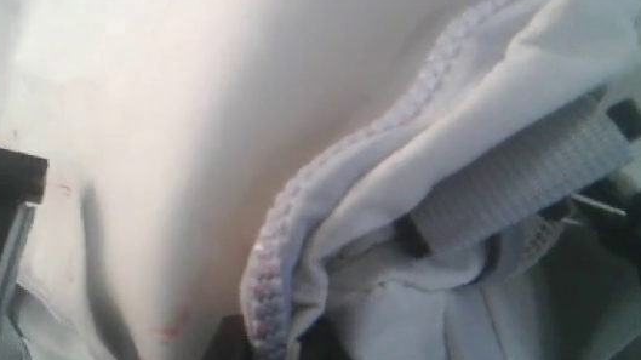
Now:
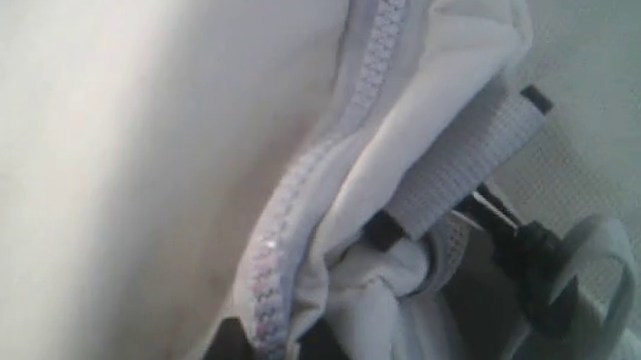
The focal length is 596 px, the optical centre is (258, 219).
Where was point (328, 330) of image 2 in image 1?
on the gripper
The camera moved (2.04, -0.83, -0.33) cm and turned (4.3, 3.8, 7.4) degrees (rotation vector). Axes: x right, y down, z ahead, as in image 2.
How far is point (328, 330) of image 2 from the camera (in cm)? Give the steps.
In image 1: it moves with the camera, so can't triangulate
Estimated depth ≈ 10.9 cm
